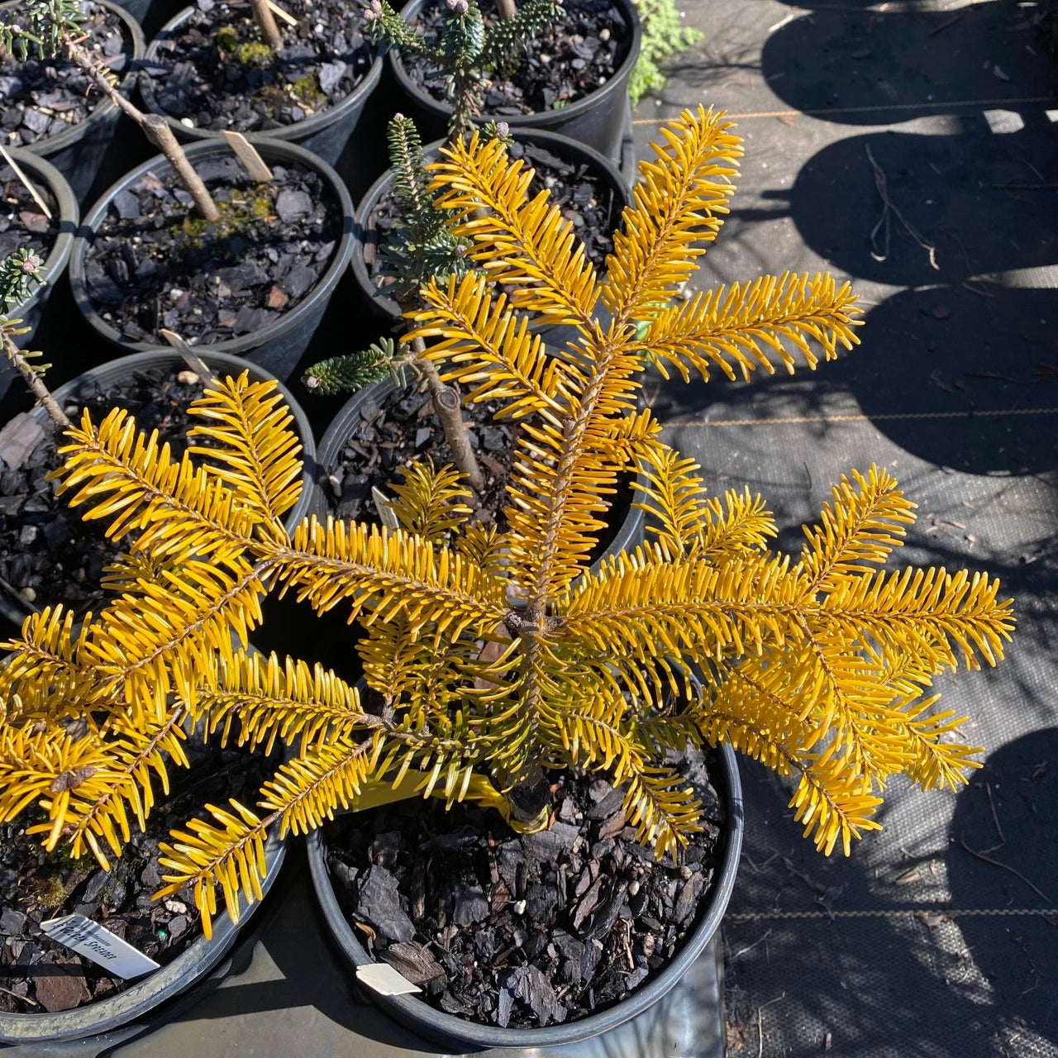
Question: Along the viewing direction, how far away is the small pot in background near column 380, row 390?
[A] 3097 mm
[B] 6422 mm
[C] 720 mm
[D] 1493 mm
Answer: C

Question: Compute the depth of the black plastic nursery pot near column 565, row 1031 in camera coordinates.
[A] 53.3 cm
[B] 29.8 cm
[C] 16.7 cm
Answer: A

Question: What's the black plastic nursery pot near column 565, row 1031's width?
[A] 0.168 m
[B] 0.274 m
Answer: A

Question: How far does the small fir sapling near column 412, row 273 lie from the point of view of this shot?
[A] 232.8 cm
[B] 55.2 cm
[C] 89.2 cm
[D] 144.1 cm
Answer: B

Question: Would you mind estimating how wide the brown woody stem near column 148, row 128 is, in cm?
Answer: 1.4 cm.

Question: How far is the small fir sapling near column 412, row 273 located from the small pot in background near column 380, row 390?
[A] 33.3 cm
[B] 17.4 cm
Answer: B

